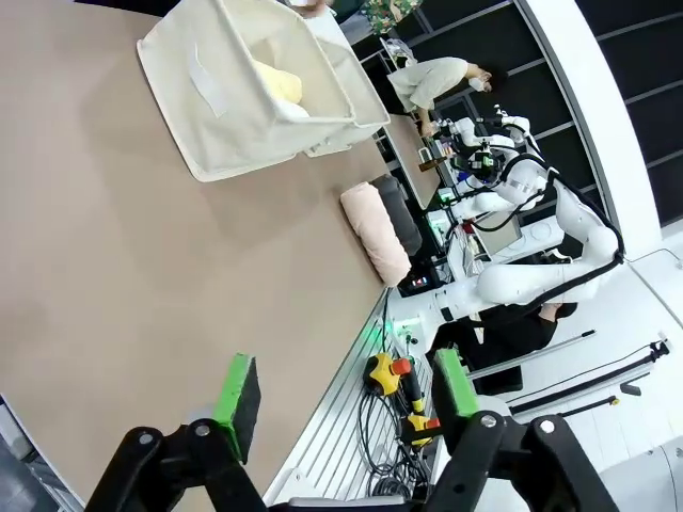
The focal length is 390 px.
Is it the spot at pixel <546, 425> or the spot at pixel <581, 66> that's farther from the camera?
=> The spot at pixel <581, 66>
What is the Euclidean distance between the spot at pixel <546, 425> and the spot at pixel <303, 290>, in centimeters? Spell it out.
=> Forty-seven centimetres
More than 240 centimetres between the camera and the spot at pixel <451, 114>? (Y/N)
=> Y
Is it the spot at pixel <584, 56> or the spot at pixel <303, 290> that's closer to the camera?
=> The spot at pixel <303, 290>
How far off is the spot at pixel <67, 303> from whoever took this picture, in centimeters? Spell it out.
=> Twenty-four centimetres
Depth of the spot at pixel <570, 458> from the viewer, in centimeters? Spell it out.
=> Eight centimetres
